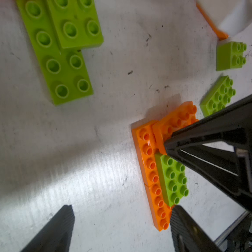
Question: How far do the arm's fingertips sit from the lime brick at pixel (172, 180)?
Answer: The fingertips are 9.1 centimeters from the lime brick at pixel (172, 180).

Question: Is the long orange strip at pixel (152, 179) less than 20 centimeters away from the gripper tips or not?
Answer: yes

